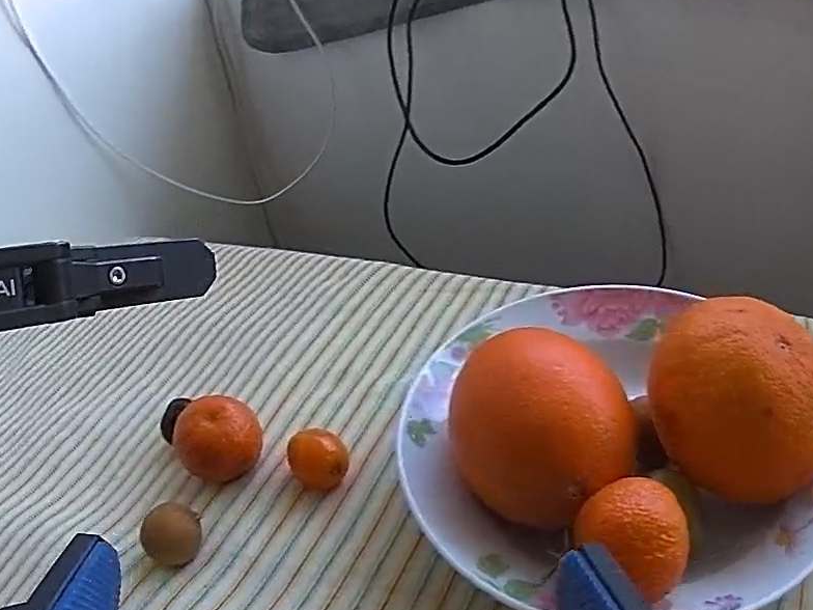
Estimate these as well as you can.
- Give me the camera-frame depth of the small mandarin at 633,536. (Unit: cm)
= 15.4
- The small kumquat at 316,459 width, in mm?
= 26
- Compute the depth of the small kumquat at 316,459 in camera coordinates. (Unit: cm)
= 26.0
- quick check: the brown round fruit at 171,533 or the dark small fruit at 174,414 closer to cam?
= brown round fruit
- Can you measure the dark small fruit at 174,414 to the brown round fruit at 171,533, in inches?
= 2.9
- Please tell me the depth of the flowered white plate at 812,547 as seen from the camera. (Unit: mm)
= 154
